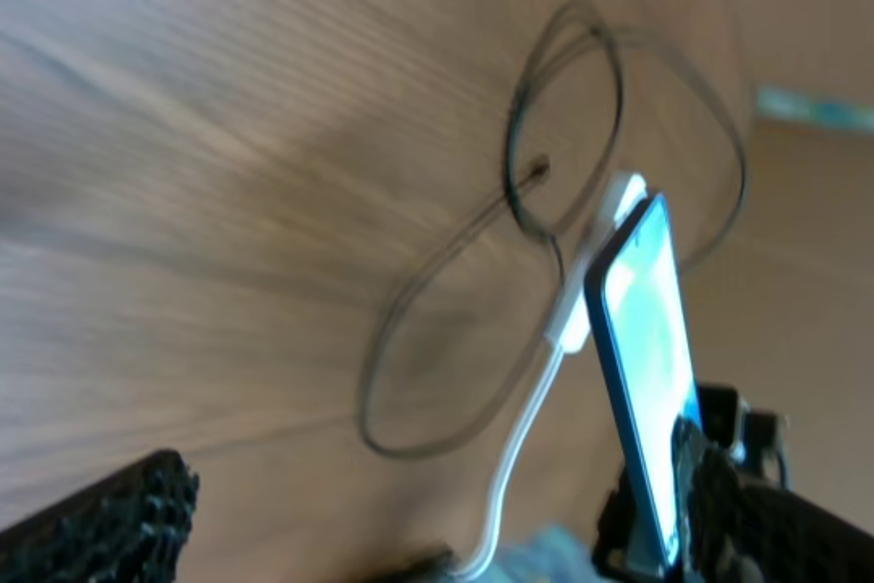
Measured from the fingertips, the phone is 11.5 cm away.
